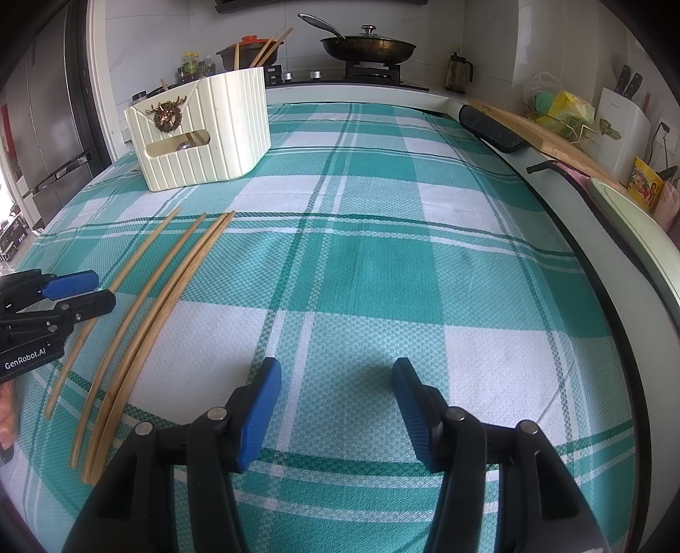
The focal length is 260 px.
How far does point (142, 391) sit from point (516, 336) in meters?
0.223

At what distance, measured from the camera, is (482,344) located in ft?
0.425

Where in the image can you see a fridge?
(46, 119)

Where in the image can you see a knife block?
[624, 123]

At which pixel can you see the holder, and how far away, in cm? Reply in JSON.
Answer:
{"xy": [199, 127], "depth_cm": 20.4}

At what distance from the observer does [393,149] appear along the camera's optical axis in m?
0.316

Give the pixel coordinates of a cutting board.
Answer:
(548, 132)

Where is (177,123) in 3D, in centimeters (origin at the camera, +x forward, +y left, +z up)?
(19.5, 16.7, 18.1)

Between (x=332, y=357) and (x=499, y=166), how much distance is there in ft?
1.265

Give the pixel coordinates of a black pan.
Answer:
[368, 44]

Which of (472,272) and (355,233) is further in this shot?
(355,233)

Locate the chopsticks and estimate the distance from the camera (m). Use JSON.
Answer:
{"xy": [170, 297], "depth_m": 0.150}

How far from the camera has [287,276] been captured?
0.165m

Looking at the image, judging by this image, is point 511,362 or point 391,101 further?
point 391,101

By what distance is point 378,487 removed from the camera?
87 mm

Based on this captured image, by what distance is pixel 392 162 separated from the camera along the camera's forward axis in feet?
0.918

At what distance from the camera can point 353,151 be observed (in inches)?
11.91

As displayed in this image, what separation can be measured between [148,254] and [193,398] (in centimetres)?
14.5

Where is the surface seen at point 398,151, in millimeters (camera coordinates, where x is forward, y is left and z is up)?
(311, -87, 195)

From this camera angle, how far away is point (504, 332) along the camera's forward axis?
0.437 ft

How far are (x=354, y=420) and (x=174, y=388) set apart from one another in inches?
3.73

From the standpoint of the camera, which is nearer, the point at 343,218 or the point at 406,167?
the point at 343,218

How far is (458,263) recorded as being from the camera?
0.171 m
